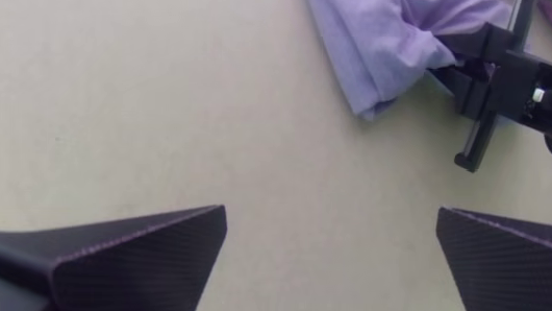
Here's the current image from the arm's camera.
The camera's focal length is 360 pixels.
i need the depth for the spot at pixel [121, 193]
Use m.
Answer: 0.214 metres.
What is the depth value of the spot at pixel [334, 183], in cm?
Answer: 26.8 centimetres.
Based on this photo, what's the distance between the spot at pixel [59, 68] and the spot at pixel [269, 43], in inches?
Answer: 6.1 inches.
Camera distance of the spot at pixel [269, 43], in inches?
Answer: 10.2 inches.
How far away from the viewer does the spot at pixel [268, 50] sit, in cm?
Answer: 25.8 centimetres.
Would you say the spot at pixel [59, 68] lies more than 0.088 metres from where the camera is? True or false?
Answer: True.
